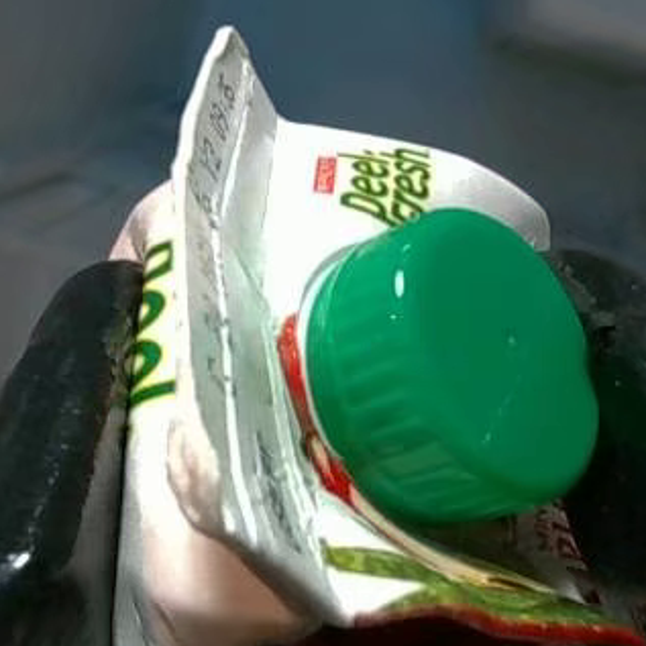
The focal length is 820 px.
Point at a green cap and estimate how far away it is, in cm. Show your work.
Pixel: (451, 396)
Edge pixels: (391, 229), (505, 513)
Span in the image = sqrt((505 - 391)^2 + (513 - 229)^2) = 306 px
Actual span: about 2.6 cm
Depth = focal length * actual span / span in the image = 820 * 2.6 / 306 = 7.0 cm
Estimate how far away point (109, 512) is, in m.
0.064
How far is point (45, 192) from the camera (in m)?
0.299
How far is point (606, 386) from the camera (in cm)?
7.5
